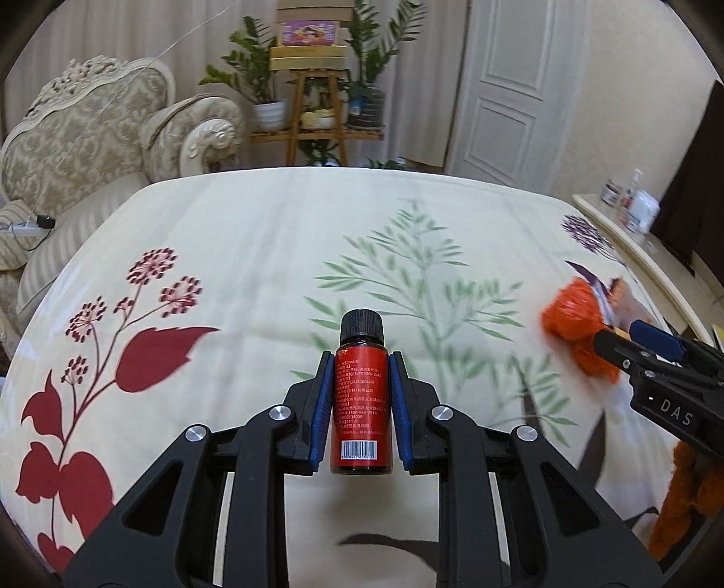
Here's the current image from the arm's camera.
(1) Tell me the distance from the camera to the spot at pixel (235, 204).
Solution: ~0.290 meters
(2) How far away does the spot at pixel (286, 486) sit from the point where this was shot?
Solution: ~0.108 meters
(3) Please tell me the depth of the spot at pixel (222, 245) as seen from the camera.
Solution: ~0.234 meters
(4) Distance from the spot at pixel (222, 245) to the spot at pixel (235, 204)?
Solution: ~0.082 meters
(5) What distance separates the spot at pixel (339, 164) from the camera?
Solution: ~1.185 meters
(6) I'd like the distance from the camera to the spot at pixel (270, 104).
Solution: ~0.904 meters
